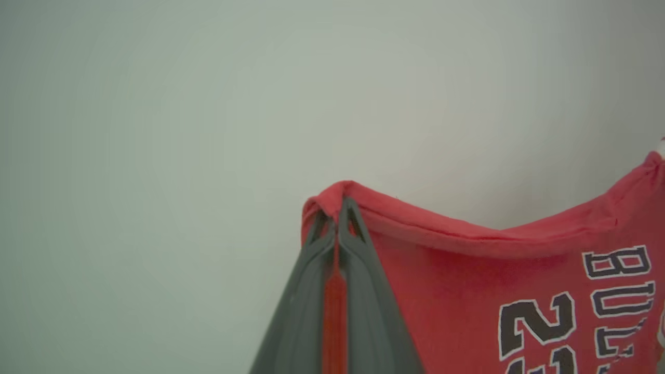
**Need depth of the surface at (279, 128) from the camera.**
about 0.379 m

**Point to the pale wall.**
(156, 130)

